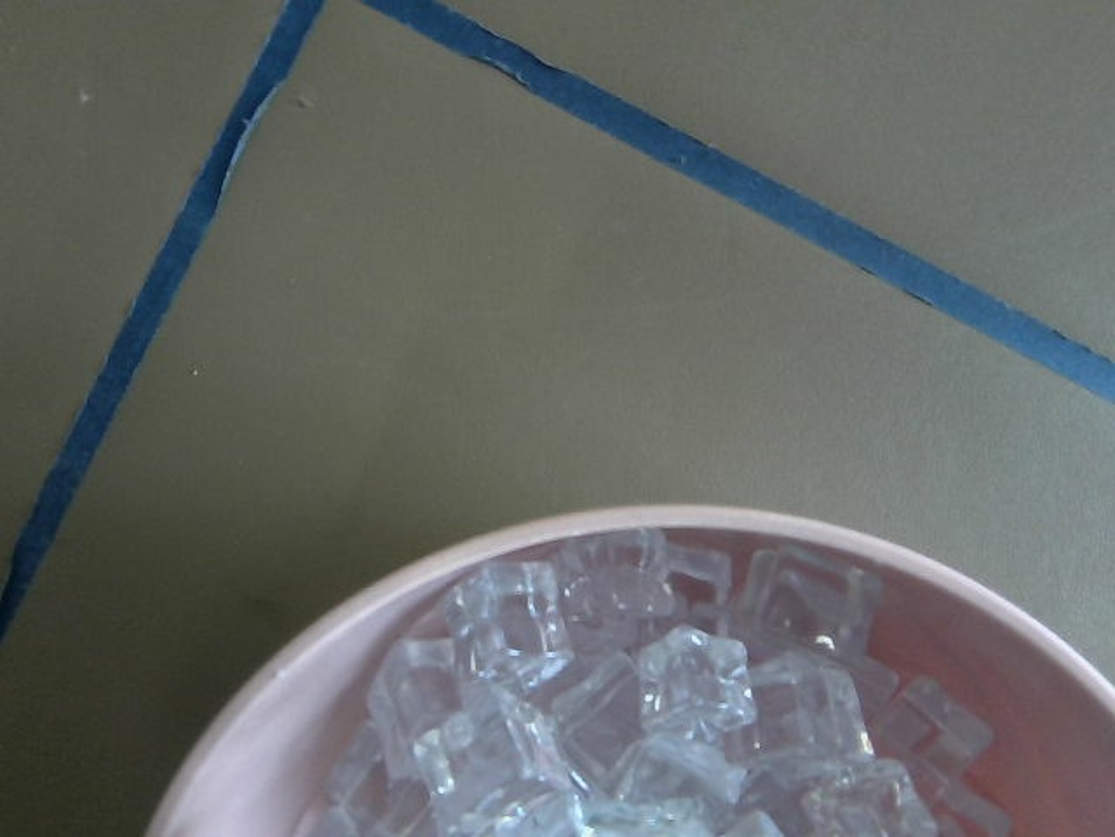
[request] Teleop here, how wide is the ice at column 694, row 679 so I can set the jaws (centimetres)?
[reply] Approx. 2.3 cm.
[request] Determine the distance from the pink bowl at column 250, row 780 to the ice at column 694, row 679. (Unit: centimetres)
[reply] Approx. 9.4 cm.
